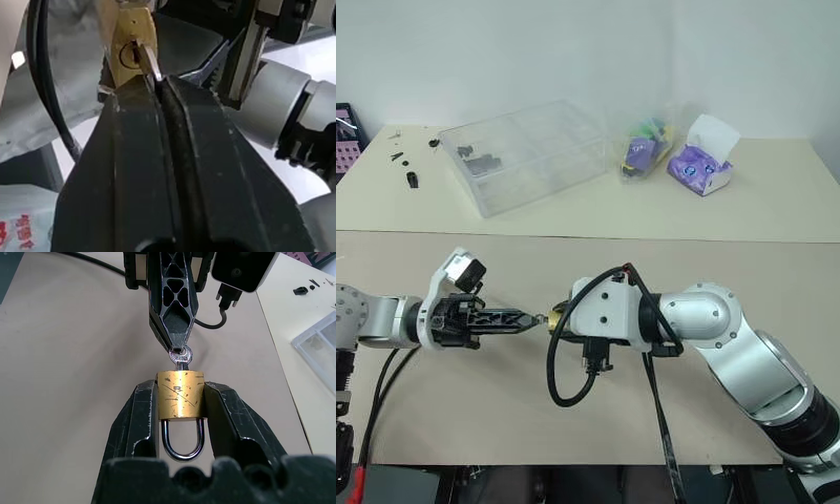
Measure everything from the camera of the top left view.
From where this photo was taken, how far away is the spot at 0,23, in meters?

approx. 0.381 meters

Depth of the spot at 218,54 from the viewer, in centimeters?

approx. 16.9 centimeters

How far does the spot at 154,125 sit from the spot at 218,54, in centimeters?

approx. 9.8 centimeters

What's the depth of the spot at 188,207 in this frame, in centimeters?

approx. 6.6 centimeters

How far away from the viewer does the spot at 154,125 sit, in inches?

approx. 3.0 inches

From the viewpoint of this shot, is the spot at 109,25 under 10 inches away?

yes

